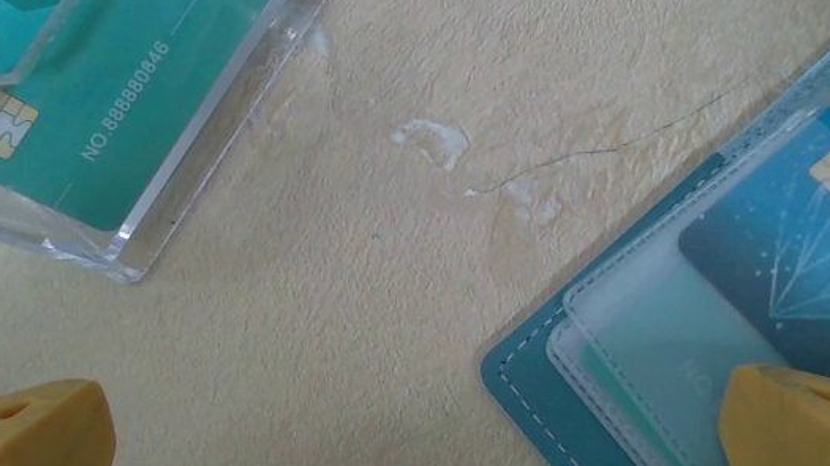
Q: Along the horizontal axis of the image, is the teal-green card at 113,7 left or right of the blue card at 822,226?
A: left
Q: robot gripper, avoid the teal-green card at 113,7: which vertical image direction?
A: down
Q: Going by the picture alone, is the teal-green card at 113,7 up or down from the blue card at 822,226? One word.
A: up
